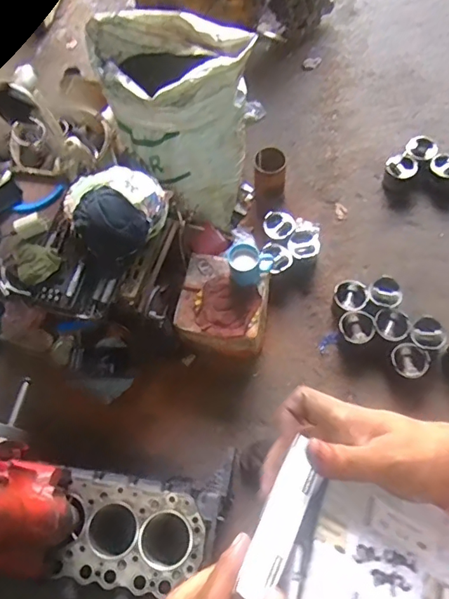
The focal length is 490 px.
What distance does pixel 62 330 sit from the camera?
4.194 ft

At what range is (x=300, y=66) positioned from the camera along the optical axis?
184.4cm

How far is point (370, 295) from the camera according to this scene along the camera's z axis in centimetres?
135.5

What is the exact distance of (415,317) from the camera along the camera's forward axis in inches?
51.96

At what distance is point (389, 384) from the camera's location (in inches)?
49.95

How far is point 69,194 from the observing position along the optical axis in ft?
3.717

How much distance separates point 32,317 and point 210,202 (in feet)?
2.012

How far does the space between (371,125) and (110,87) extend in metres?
0.929

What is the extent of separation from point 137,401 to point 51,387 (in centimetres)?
25.2

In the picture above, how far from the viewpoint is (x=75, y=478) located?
3.227ft

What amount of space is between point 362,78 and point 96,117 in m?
1.008

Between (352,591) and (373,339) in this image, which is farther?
(373,339)

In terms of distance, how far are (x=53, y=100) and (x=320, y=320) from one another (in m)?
1.304

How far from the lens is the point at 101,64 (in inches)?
49.85

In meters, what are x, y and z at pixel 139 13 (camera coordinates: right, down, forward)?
(-0.215, -0.724, 1.237)

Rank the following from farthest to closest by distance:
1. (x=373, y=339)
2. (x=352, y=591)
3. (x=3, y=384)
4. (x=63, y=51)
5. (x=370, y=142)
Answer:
(x=63, y=51) > (x=370, y=142) > (x=3, y=384) > (x=373, y=339) > (x=352, y=591)

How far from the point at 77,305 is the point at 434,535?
878 millimetres

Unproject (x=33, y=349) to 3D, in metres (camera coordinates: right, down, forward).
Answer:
(-0.551, 0.143, 1.403)

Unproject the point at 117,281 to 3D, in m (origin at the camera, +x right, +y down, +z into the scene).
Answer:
(-0.241, -0.041, 1.096)

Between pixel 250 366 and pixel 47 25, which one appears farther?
pixel 47 25

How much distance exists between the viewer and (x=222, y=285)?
1298mm

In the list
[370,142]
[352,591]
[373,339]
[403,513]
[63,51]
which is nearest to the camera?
[352,591]

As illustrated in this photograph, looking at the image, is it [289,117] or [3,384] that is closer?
[3,384]
